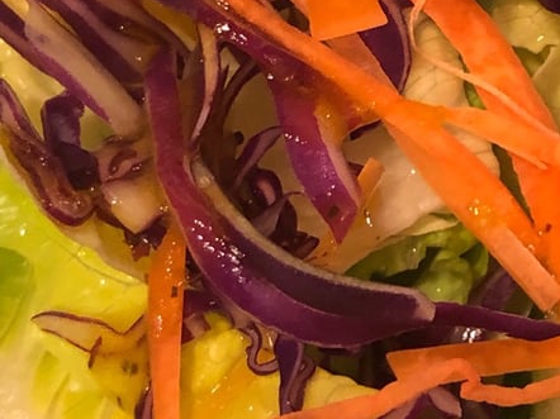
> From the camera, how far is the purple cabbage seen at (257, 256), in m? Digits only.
0.186
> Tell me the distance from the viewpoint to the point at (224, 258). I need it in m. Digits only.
0.186
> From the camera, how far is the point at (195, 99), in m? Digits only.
0.193
